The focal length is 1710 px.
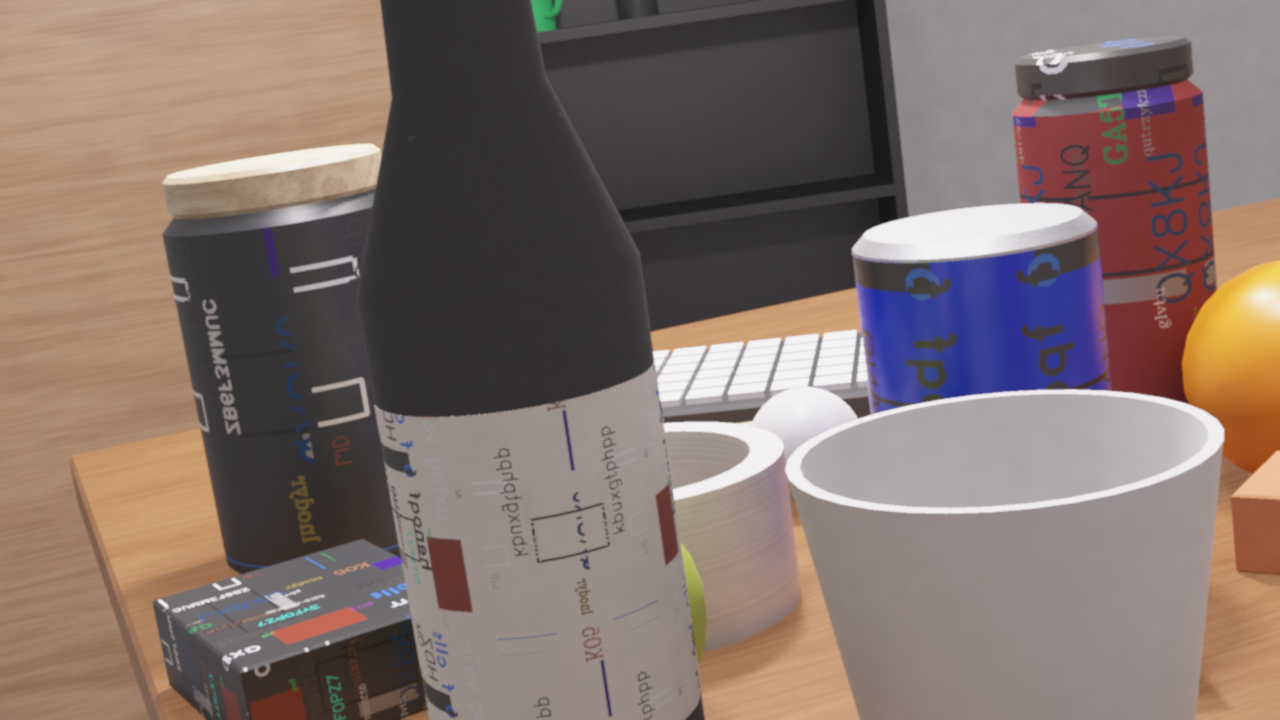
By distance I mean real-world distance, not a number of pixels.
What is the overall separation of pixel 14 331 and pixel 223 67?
1.042ft

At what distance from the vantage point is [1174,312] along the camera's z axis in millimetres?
609

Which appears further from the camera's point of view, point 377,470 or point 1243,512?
point 377,470

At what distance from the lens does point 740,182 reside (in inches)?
104.18

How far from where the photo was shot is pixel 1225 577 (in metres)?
0.508

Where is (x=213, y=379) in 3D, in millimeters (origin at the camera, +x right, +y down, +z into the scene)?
(-152, 7, 612)

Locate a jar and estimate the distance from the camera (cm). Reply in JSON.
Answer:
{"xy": [281, 349], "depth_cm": 60.0}

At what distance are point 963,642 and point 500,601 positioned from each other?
92 millimetres

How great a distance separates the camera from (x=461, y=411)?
336mm

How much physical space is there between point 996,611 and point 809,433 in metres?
0.287

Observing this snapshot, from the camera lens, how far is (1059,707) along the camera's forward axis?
337 millimetres

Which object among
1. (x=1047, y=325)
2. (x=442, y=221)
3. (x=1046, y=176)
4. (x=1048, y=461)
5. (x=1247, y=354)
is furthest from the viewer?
(x=1046, y=176)

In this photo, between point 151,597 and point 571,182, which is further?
point 151,597

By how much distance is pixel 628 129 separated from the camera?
262.5cm

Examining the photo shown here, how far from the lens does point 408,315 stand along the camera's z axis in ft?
1.103

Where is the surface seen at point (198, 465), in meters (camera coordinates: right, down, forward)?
(-0.217, 0.052, 0.840)

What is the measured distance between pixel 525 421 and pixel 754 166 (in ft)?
7.662

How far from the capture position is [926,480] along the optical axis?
0.408 metres
